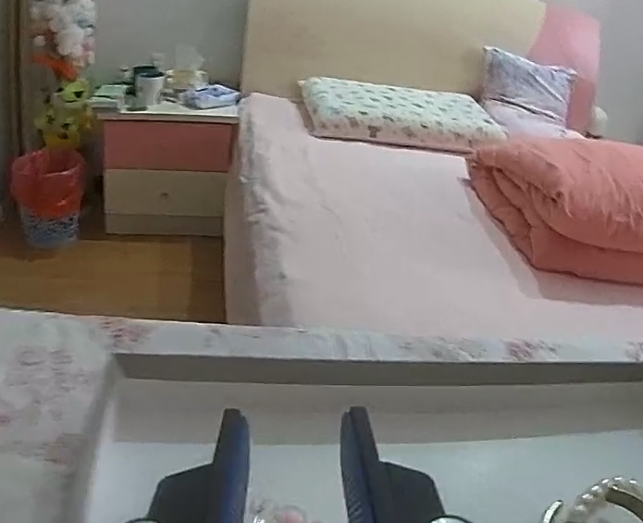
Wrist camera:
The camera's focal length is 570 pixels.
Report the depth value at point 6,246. I'd say 175.5 cm.
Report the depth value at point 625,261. I'd say 114.8 cm.
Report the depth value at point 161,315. I'd say 156.9 cm.
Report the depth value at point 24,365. I'd say 28.0 cm.
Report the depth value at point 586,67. I'd say 215.9 cm.
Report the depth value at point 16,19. I'd say 173.9 cm.
